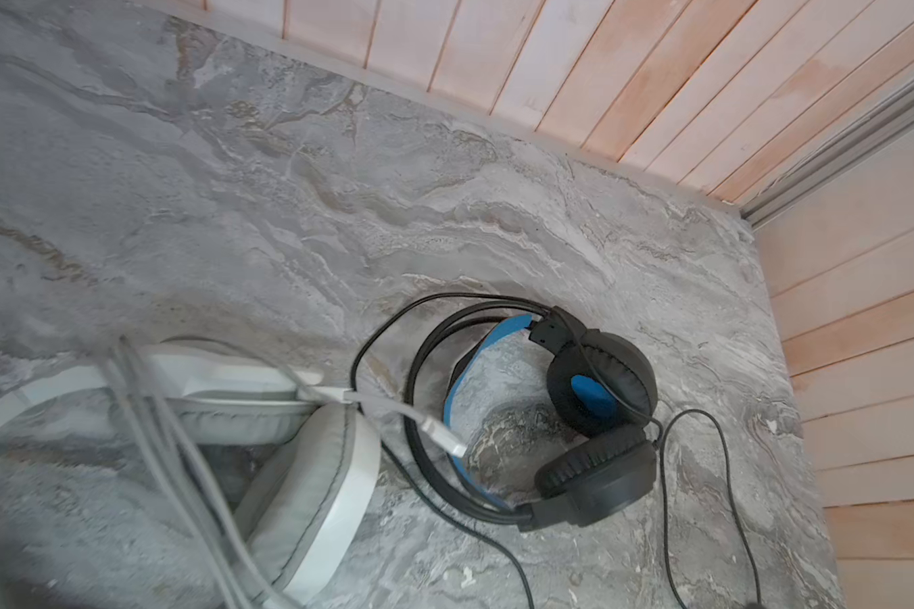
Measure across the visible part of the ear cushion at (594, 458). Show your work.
True size ~ 9.5 cm
Opposite edges: (534, 477), (648, 442)
Size in the image = sqrt((648 - 534)**2 + (477 - 442)**2) = 119 px
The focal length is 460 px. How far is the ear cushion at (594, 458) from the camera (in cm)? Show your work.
Depth = focal length * true size / size in the image = 460 * 9.5 / 119 = 36.7 cm
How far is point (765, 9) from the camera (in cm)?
47.7
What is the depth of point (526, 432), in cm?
42.9
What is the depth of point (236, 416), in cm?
24.9
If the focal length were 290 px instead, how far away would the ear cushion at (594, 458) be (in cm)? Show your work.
Depth = focal length * true size / size in the image = 290 * 9.5 / 119 = 23.2 cm
